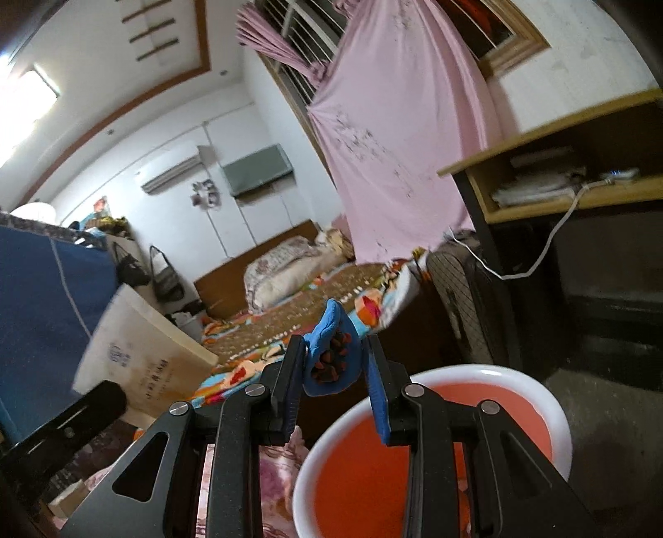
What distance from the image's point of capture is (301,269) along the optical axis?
2.111m

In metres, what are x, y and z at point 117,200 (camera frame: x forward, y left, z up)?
(2.140, 2.485, 0.900)

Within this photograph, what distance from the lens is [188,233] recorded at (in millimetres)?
2414

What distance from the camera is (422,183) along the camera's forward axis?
1056 mm

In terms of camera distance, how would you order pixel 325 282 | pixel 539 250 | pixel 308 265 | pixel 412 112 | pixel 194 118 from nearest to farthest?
pixel 539 250
pixel 412 112
pixel 325 282
pixel 308 265
pixel 194 118

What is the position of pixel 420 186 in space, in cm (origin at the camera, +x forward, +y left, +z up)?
(108.0, -42.5, 41.9)

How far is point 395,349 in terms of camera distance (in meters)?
0.731

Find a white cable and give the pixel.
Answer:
(548, 246)

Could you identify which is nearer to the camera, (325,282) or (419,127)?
(419,127)

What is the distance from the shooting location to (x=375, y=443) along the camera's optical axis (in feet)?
0.912

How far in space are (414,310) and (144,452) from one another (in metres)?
0.772

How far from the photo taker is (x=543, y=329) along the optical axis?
1.844 feet

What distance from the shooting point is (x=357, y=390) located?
71.0 centimetres

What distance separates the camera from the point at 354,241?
6.094 ft

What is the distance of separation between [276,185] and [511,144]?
8.603 feet

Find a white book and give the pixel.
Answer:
(140, 360)

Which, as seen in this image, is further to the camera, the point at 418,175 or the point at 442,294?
the point at 418,175

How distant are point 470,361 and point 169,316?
2492 mm

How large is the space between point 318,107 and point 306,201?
1292mm
